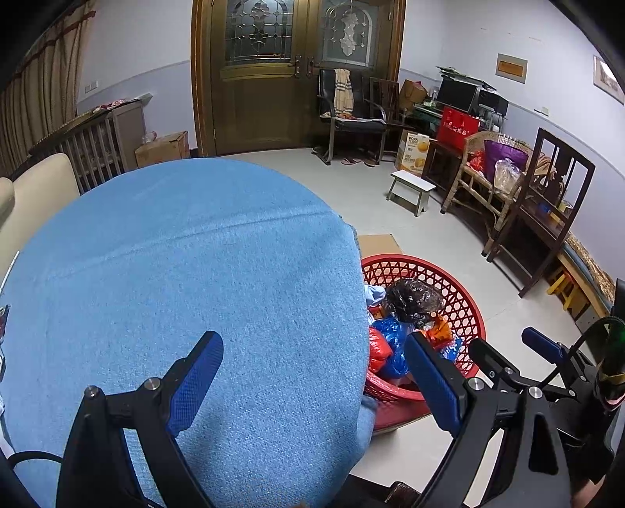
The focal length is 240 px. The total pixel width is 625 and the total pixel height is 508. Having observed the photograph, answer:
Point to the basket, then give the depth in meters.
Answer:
[465, 309], 0.330 meters

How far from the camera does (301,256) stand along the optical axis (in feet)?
0.960

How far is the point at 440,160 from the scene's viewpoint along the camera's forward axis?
175.0 cm

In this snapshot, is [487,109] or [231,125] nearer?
[487,109]

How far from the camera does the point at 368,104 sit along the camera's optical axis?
212.5cm

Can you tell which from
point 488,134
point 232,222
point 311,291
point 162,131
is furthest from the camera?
point 162,131

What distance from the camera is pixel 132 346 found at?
7.37 inches

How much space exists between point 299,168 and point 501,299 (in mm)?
1905

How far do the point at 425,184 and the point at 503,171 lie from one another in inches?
23.24

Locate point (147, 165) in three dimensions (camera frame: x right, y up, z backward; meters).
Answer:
(-1.473, 0.927, -1.645)

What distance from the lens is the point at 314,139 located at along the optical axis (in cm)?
247.9

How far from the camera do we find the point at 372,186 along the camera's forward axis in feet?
6.081

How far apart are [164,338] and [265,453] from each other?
0.473 ft

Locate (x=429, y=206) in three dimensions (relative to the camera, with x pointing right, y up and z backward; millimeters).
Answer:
(948, 494, -1707)

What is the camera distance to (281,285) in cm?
25.8

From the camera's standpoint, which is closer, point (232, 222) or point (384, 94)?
point (232, 222)

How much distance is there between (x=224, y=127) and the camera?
2092 millimetres

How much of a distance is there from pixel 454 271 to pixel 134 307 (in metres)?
1.407
